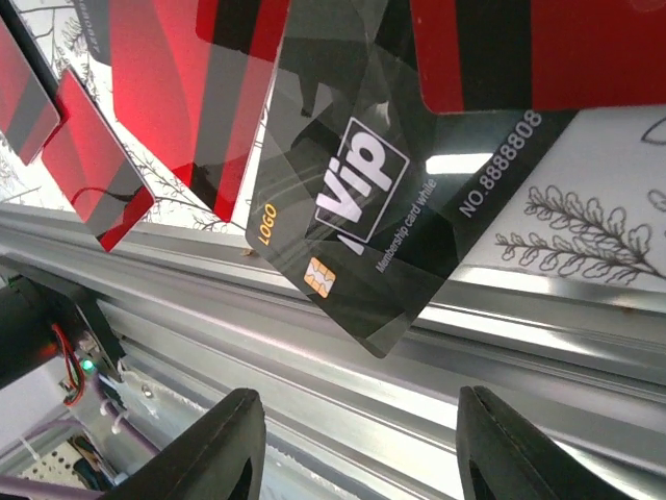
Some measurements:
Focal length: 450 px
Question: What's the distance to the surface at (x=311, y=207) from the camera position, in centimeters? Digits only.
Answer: 10.9

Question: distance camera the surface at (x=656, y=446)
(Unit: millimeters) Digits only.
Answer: 82

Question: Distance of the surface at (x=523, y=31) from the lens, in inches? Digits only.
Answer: 2.4

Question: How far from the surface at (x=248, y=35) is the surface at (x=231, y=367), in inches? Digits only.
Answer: 5.3

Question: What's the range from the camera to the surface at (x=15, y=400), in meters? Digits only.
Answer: 0.596

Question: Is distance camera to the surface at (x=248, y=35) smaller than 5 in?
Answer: Yes

